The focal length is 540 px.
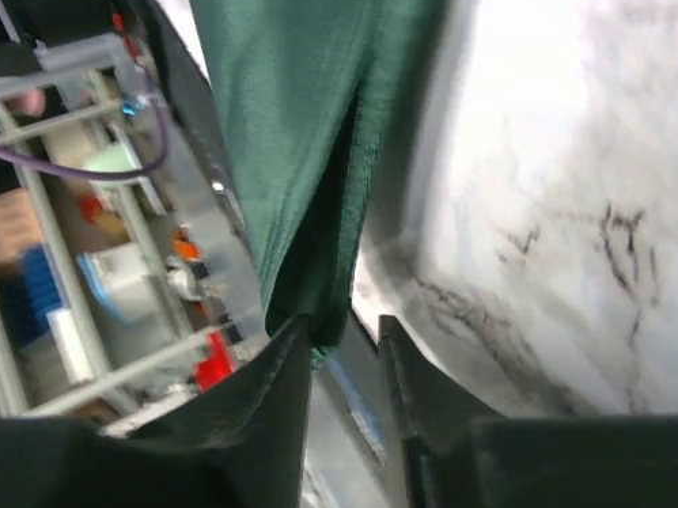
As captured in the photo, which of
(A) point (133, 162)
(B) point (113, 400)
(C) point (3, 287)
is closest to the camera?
(A) point (133, 162)

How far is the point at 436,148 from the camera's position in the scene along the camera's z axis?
9.9 centimetres

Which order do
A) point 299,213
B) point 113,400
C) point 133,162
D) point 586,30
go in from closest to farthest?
point 586,30, point 299,213, point 133,162, point 113,400

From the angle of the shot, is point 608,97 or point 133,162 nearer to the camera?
point 608,97

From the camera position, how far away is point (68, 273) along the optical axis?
84.35 inches

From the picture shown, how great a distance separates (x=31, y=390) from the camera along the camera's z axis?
6.685 ft

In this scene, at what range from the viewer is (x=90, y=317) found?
2.11m

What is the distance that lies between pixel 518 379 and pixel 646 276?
4.8cm

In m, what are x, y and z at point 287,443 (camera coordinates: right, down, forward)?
(-0.009, 0.034, 0.097)

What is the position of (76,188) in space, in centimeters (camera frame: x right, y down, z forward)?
(-115.7, -29.1, 240.5)

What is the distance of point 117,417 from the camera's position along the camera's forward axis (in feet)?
6.86

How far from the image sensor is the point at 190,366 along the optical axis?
2.10 m

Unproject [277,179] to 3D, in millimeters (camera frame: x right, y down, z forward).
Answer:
(-14, -18, 128)

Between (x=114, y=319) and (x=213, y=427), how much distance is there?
7.713 ft

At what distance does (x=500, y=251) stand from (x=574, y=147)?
30mm

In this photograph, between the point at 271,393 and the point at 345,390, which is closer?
the point at 271,393

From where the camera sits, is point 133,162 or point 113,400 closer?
point 133,162

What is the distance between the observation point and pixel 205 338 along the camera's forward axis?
6.698ft

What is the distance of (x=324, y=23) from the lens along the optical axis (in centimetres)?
9.8

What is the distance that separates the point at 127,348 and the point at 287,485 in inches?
90.02

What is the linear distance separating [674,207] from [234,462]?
0.06 meters

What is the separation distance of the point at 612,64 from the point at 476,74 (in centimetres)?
2.5

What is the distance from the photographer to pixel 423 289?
0.439 ft
